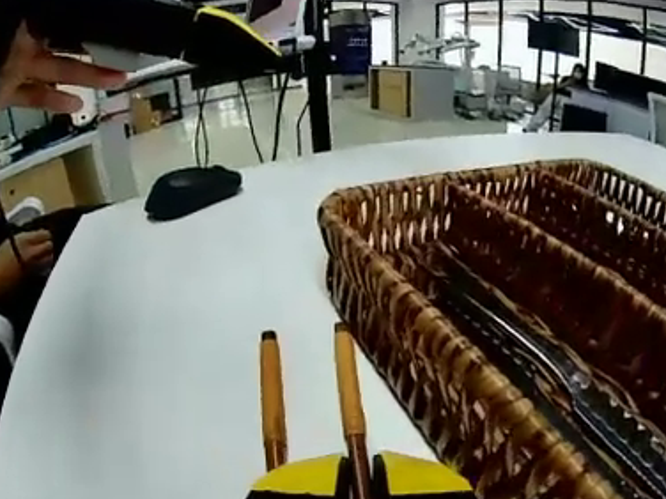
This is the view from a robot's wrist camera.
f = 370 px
Q1. Is the point at (512, 23) farther from the camera than the point at (580, 457)?
A1. yes

Q2. Work out how far the point at (493, 61) is from the camera's viewpoint. Round it. Answer in a sentence.
A2. It's 472 centimetres away.

Q3. The point at (75, 416): more than 20 centimetres from the lens or not?
A3. no

Q4. What's the distance from my viewpoint to the point at (411, 73)? Round it. Answer in a sentence.
A4. I'd say 392 centimetres.

Q5. What's the straight distance from the point at (512, 23) over to the point at (493, 61)? Round it. Tell me briefly.
A5. 70 centimetres

Q6. How far back from the lens is the point at (385, 282)? Round it. Tell me briefly.
A6. 13 centimetres, roughly.

